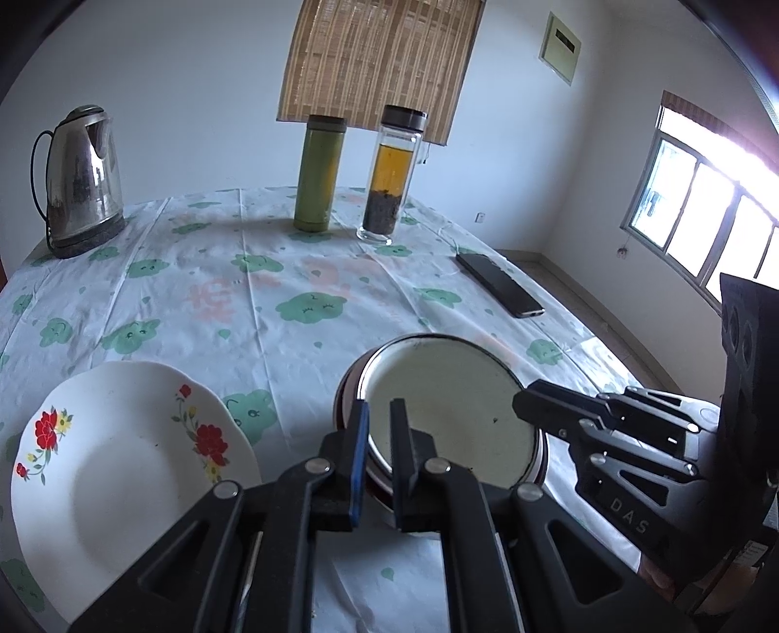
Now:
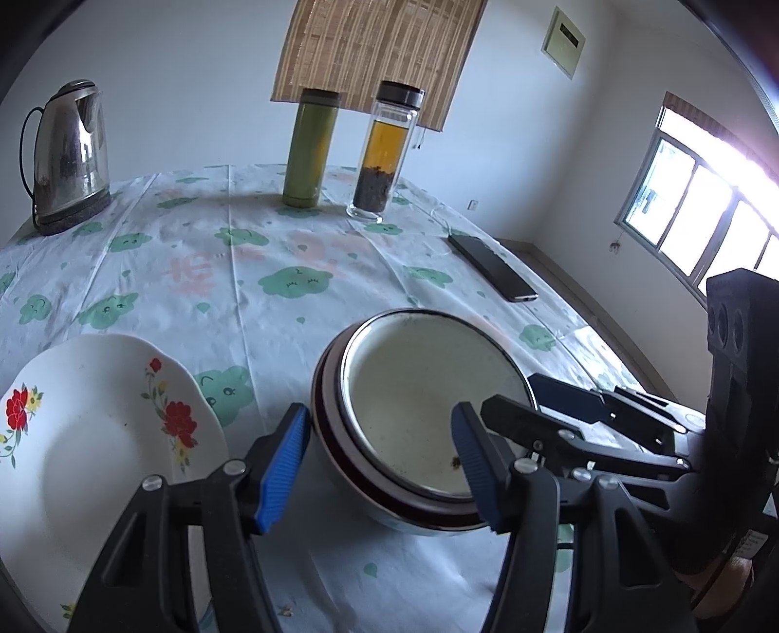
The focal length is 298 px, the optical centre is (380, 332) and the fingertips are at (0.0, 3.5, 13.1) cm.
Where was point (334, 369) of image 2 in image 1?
[352, 392]
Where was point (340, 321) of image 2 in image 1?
[355, 344]
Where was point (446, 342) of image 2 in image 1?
[455, 363]
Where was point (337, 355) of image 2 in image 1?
[354, 379]
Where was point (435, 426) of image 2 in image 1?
[450, 439]
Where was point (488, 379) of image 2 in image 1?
[496, 394]
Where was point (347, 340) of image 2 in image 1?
[363, 364]
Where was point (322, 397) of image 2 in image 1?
[342, 417]
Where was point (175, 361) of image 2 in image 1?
[204, 387]
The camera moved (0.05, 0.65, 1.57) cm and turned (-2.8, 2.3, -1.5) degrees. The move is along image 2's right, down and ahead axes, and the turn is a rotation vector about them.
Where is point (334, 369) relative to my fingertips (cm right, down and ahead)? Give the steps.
Same point in image 1: (352, 392)
Lens distortion: small
With the camera's turn undone = (352, 392) rotated by (2.8, -2.3, 1.5) degrees = (339, 376)
Disparity in y = 376 - 369 = 7 px, too small to triangulate
Estimated depth ≈ 13.0 cm
Right of the camera = (x - centre x) · depth / focal length = (334 - 380) · 13.0 / 298 = -2.0 cm
Down from the camera = (y - centre y) · depth / focal length = (369 - 332) · 13.0 / 298 = 1.6 cm
Offset = (right, down, depth) - fingertips = (-2.0, 1.6, 13.0) - (0.0, 3.5, 13.1) = (-2.0, -1.9, -0.1) cm
Would closing now pinch that exact spot? maybe
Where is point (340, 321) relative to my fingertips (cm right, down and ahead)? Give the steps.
Same point in image 1: (355, 344)
Lens distortion: small
With the camera's turn undone = (355, 344) rotated by (2.8, -2.3, 1.5) degrees = (343, 329)
Disparity in y = 329 - 321 = 8 px, too small to triangulate
Estimated depth ≈ 25.4 cm
Right of the camera = (x - centre x) · depth / focal length = (340 - 380) · 25.4 / 298 = -3.4 cm
Down from the camera = (y - centre y) · depth / focal length = (321 - 332) · 25.4 / 298 = -0.9 cm
Offset = (right, down, depth) - fingertips = (-3.4, -0.9, 25.4) - (0.0, 3.5, 13.1) = (-3.4, -4.4, 12.3) cm
Would closing now pinch that exact spot? no
